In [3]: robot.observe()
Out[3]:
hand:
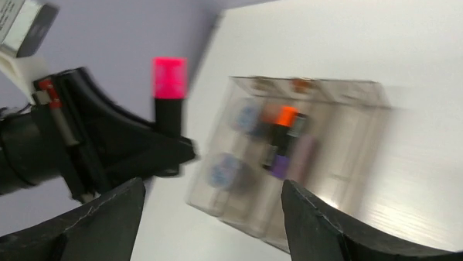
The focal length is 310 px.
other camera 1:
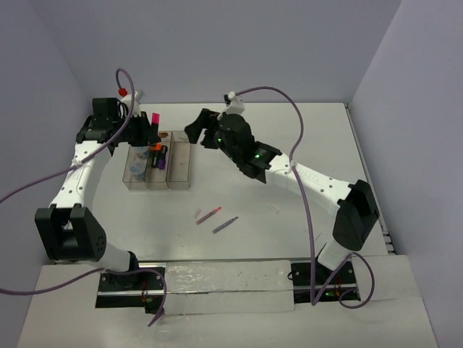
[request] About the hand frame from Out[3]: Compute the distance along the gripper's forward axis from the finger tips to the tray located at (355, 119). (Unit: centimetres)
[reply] 22.2 cm
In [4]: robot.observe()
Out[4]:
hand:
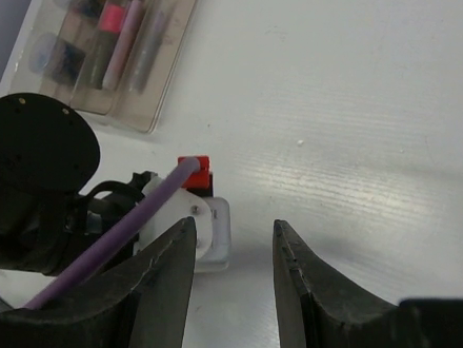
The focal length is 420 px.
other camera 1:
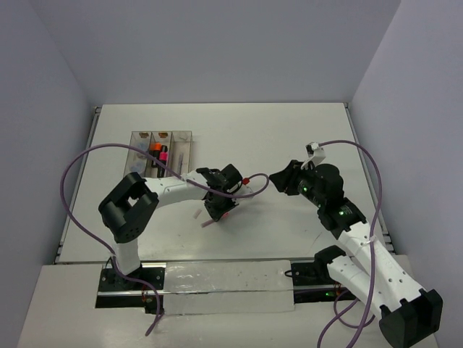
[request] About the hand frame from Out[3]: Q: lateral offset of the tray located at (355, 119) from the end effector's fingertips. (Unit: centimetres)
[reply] Right by 19.0 cm
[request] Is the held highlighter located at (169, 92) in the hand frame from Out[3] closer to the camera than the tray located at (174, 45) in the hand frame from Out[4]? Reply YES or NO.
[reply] YES
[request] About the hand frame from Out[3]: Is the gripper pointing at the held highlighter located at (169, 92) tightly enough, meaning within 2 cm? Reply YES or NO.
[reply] NO
